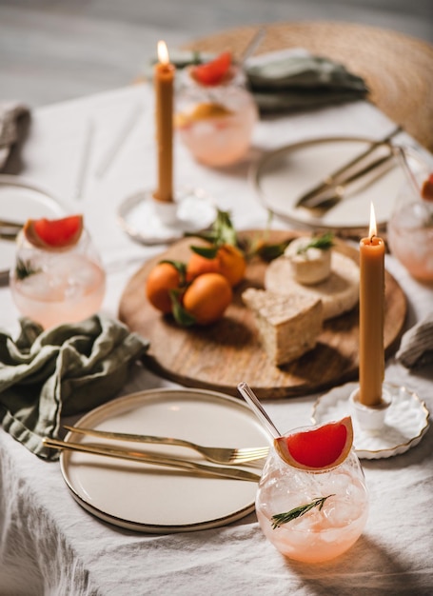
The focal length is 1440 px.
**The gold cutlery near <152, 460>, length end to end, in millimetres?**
212 millimetres

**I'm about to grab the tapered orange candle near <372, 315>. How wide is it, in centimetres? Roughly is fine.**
2 centimetres

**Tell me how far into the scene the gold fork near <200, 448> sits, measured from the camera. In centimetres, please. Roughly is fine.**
139 centimetres

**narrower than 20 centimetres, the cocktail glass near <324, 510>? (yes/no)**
yes

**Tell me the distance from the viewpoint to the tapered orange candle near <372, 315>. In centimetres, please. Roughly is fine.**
134 centimetres

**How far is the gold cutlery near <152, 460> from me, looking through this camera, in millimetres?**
1383 millimetres

